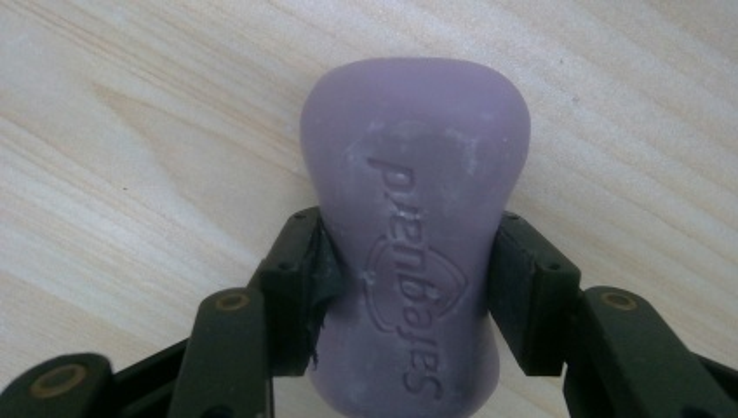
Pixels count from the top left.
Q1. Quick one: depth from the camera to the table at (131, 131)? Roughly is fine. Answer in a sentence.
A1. It's about 110 millimetres away.

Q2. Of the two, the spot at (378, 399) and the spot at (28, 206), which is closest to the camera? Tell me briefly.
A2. The spot at (378, 399), by the look of it.

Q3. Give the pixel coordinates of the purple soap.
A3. (416, 216)

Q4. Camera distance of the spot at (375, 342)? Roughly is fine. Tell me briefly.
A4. Estimated at 80 millimetres.

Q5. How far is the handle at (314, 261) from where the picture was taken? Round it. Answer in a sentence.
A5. I don't see the handle anywhere in the frame.

